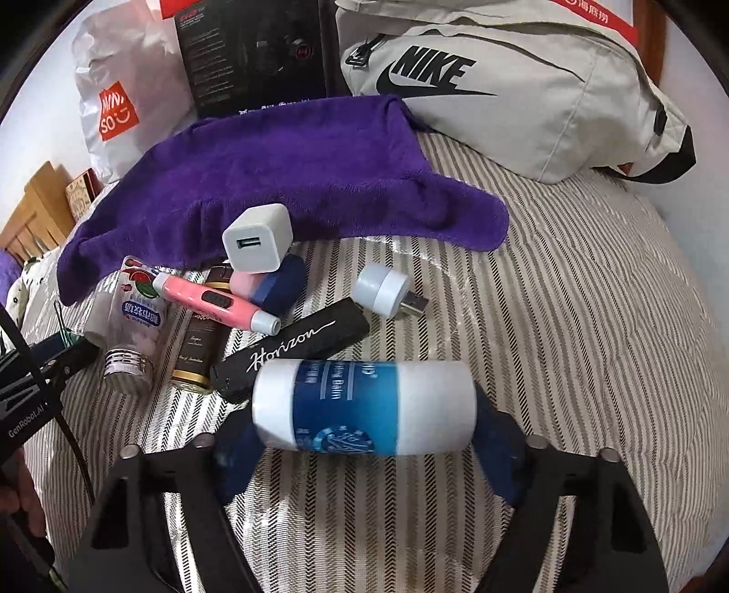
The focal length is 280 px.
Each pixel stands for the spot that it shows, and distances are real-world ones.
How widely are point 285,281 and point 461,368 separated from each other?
0.093m

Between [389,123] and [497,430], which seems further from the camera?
[389,123]

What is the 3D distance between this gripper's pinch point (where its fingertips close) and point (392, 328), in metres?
0.031

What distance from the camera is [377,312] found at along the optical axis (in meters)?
0.133

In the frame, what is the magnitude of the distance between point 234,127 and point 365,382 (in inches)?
13.48

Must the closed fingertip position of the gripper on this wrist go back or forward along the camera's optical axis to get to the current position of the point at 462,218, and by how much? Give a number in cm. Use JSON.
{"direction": "forward", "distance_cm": 2.2}

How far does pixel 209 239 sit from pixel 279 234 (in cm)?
6.5

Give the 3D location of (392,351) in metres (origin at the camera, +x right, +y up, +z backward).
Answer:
(0.010, -0.019, -0.131)

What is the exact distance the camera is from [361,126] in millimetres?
250

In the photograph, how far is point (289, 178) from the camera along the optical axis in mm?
208

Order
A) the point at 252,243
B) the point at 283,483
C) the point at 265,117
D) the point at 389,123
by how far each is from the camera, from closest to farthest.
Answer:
the point at 283,483 < the point at 252,243 < the point at 389,123 < the point at 265,117

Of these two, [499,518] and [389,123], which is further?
[389,123]

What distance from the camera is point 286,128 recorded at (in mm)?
265

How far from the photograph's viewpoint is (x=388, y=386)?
0.291 ft

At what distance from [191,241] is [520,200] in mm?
248

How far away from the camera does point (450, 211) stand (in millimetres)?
148

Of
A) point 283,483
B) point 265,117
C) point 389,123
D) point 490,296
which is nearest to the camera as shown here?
point 283,483

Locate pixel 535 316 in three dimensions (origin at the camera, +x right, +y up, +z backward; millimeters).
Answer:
(92, -4, -138)

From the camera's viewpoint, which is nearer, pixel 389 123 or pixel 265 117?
pixel 389 123

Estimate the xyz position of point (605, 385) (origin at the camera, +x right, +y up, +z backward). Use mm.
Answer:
(133, -43, -113)

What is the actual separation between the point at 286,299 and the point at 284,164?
0.157 m

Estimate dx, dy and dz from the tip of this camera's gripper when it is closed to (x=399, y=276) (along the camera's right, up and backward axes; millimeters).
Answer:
(12, 52, 0)

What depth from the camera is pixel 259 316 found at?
12.2cm

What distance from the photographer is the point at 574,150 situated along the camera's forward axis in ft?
0.570

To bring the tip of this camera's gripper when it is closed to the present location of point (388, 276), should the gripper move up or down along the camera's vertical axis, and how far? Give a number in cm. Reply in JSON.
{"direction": "up", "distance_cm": 5.2}

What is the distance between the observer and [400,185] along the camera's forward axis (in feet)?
0.462

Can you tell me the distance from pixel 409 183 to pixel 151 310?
0.165 metres
